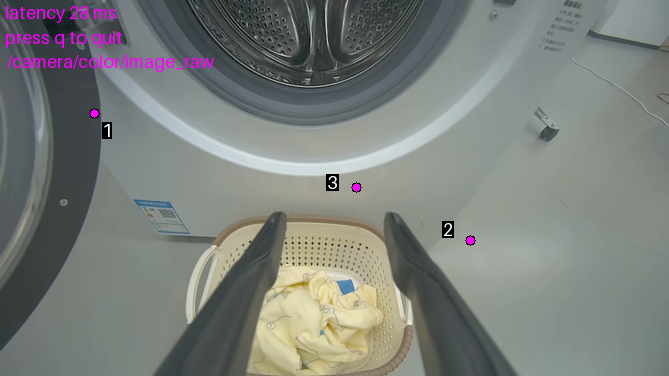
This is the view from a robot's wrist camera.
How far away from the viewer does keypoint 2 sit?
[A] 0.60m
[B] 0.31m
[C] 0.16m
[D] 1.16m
[A] 0.60m
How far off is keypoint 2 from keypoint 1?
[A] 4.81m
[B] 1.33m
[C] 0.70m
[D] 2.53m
[C] 0.70m
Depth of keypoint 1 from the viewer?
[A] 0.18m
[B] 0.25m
[B] 0.25m
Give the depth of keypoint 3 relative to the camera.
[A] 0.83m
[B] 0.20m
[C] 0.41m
[C] 0.41m
